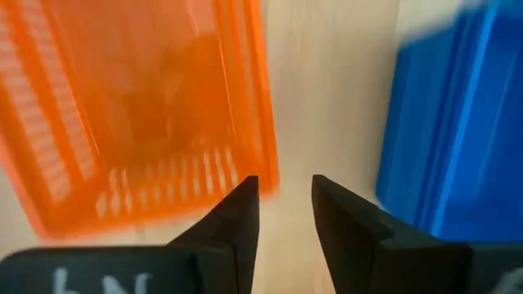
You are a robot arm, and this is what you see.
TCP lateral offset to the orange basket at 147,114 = left: 8.2 centimetres
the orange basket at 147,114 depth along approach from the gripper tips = 6.6 centimetres
